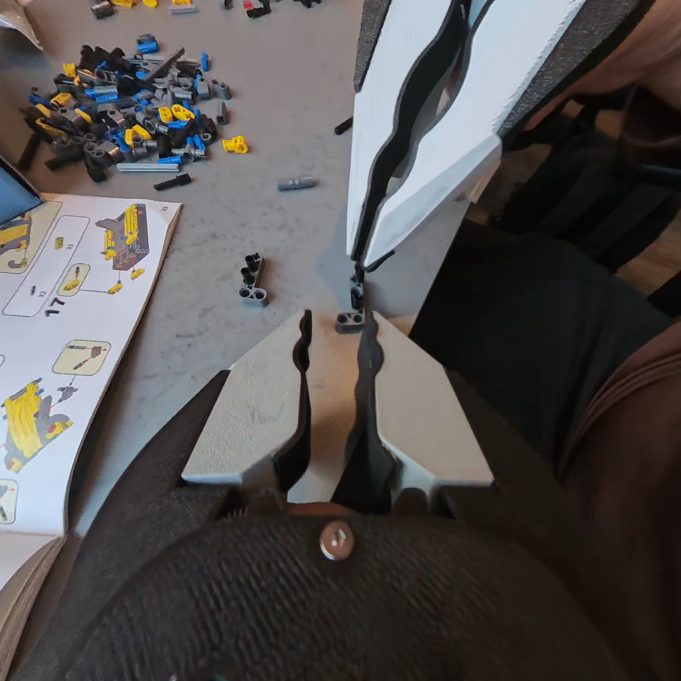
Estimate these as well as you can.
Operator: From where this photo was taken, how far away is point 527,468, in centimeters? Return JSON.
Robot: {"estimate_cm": 6.5}
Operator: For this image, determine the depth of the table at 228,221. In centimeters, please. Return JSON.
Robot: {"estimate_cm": 18.3}
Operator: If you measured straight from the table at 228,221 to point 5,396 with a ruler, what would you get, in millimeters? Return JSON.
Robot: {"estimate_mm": 140}
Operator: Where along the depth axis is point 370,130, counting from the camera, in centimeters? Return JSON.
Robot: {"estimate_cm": 11.5}
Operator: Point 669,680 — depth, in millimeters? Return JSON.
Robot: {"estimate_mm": 136}
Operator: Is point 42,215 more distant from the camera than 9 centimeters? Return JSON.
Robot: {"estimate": true}
